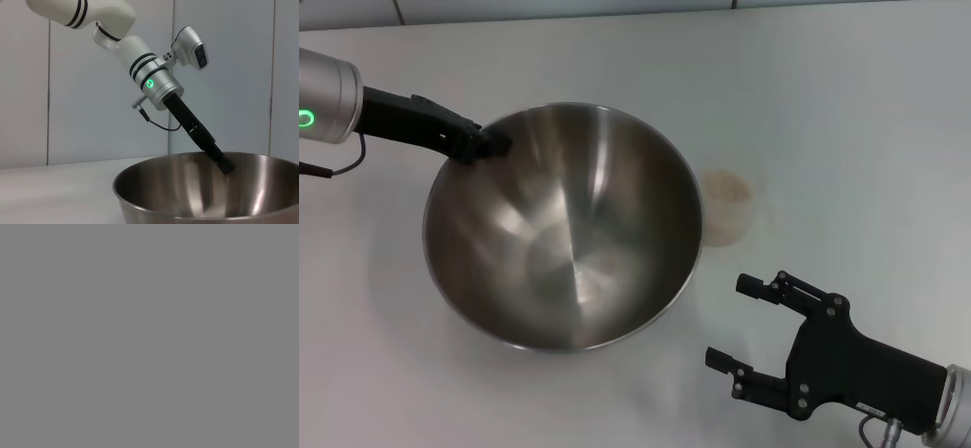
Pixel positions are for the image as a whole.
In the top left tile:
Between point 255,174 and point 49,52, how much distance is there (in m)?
0.62

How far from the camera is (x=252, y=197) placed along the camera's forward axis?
43.3cm

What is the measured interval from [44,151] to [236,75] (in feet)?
1.86

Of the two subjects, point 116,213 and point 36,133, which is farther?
point 36,133

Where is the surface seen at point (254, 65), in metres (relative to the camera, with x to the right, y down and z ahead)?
(0.256, -0.119, 0.718)

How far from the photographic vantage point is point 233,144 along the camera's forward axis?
30.66 inches

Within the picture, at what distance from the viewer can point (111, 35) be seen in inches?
19.85

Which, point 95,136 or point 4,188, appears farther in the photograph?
point 95,136

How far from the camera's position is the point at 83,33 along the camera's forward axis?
2.703ft

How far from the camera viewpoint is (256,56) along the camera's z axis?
0.71m

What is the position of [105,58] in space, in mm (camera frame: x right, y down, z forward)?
(-142, -166, 861)

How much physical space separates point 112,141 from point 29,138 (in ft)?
0.78

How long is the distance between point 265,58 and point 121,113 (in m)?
0.45

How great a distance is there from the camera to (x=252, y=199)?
0.43 m

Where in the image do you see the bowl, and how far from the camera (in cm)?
(186, 196), 46.4 cm

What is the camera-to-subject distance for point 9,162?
0.75 meters

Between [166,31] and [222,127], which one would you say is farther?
[166,31]

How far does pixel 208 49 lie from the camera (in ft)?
2.78
